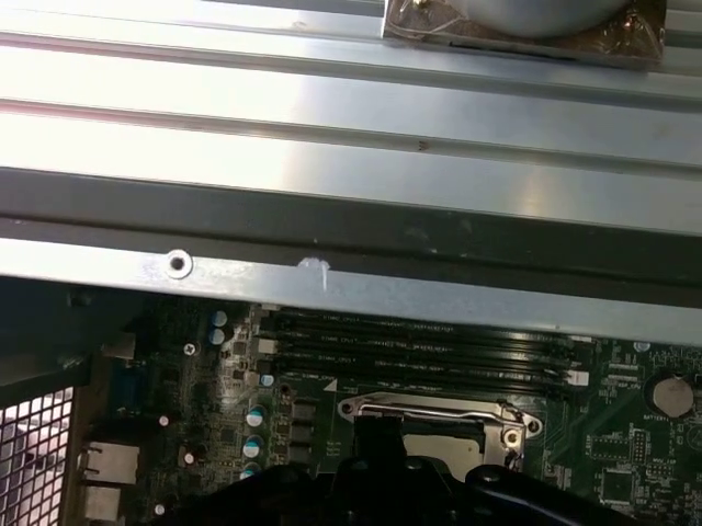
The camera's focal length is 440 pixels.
- Out of the metal back wall at (329, 164) and the spot at (326, 231), which one is the farther away?
- The metal back wall at (329, 164).
- depth from camera for the spot at (68, 343)
- ~144 mm.
- Which is closer to where the photo was taken from, the spot at (250, 353) or the spot at (89, 225)?
- The spot at (89, 225).
- Roughly how far is the metal back wall at (329, 164) from the spot at (250, 353) in the actual scene?
- ~113 mm.
- If I'm looking through this camera, how far away is the spot at (259, 367)?
- ~202 mm.
- From the camera's point of view, is the spot at (505, 199) more than 610 mm away? (Y/N)
- N.
- Checking: how far is the spot at (298, 414) from my camera right now?
- ~212 mm.
